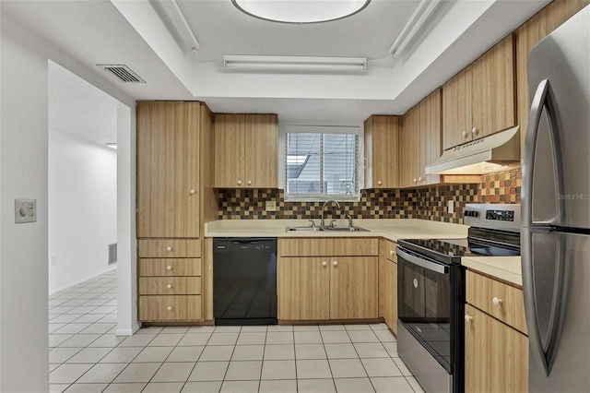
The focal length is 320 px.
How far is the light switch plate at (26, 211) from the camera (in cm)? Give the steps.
Edge pixels: (25, 199), (25, 223)
Actual size ~ 11.8 cm
Size in pixels = 223 - 199 = 24 px
Depth = focal length * actual size / size in pixels = 320 * 11.8 / 24 = 157.3 cm
